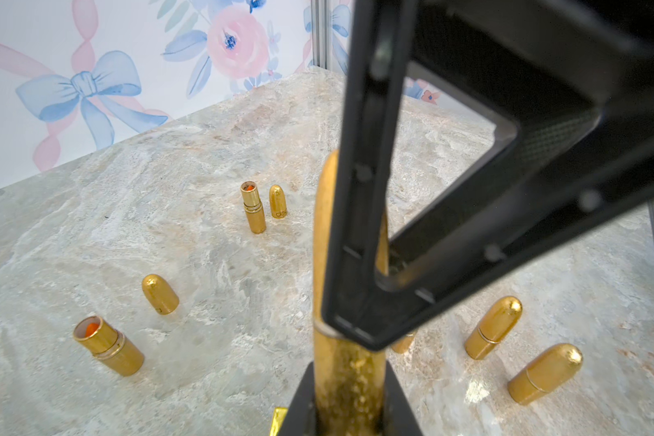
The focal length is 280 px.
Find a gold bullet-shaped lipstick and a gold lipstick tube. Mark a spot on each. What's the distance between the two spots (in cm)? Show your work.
Gold bullet-shaped lipstick: at (504, 313), depth ≈ 19.9 cm
Gold lipstick tube: at (252, 203), depth ≈ 29.6 cm
Difference in the image plane ≈ 22.8 cm
Depth difference = 29.6 - 19.9 = 9.7 cm
Straight-line distance = √(difference in the image plane² + depth difference²) = √(22.8² + 9.7²) = 24.8 cm
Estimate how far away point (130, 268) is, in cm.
28.5
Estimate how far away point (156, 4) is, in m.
0.429
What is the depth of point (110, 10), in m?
0.389
